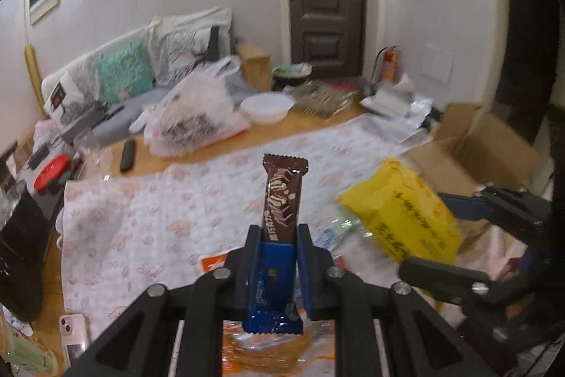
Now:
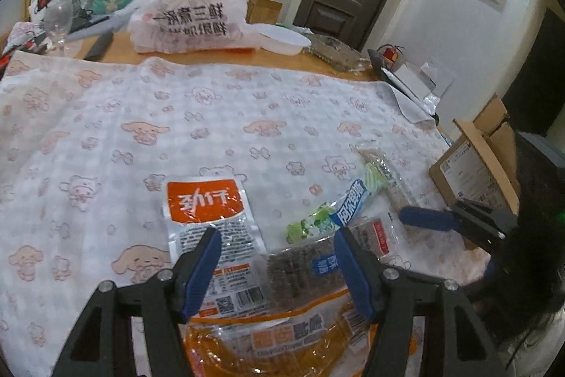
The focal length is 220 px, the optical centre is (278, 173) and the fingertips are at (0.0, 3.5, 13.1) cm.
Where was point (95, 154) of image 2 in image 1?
[154, 248]
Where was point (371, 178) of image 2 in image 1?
[341, 222]
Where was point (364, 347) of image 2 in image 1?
[325, 344]
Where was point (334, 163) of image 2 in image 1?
[312, 219]
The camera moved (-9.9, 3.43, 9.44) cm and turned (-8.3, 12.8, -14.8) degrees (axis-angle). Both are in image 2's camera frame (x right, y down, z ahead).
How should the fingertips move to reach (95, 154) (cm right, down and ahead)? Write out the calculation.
In image 1: (154, 248)
Lens distortion: too large to triangulate
Depth by eye ≈ 15.4 cm
Right of the camera ≈ -17.2 cm
Down from the camera ≈ -1.8 cm
Offset = (right, down, depth) − fingertips = (-17.2, -1.8, 15.4) − (0.0, 3.5, 13.1) = (-17.2, -5.3, 2.3) cm
Between the fingers? no
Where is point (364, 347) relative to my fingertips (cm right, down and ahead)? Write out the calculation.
In image 1: (325, 344)
Lens distortion: too large to triangulate
Depth by eye ≈ 11.4 cm
Right of the camera ≈ 6.3 cm
Down from the camera ≈ 12.7 cm
Offset = (right, down, depth) − fingertips = (6.3, 12.7, 11.4) − (0.0, 3.5, 13.1) = (6.3, 9.2, -1.7) cm
Between the fingers? no
